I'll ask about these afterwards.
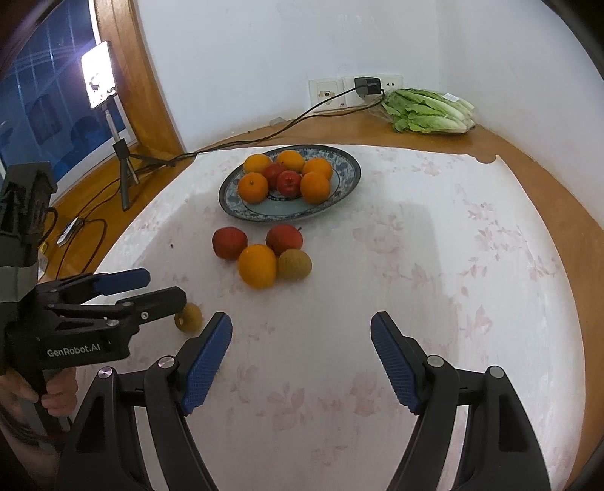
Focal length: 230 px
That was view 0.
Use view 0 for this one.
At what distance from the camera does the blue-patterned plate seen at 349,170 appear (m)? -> 0.270 m
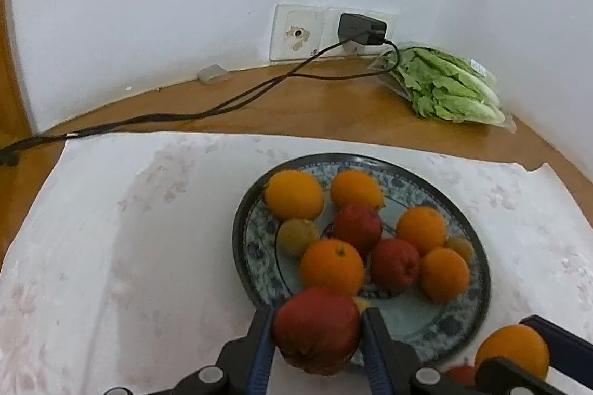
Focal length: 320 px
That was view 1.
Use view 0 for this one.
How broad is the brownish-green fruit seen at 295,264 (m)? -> 0.027 m
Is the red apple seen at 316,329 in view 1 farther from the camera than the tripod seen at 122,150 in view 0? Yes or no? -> No
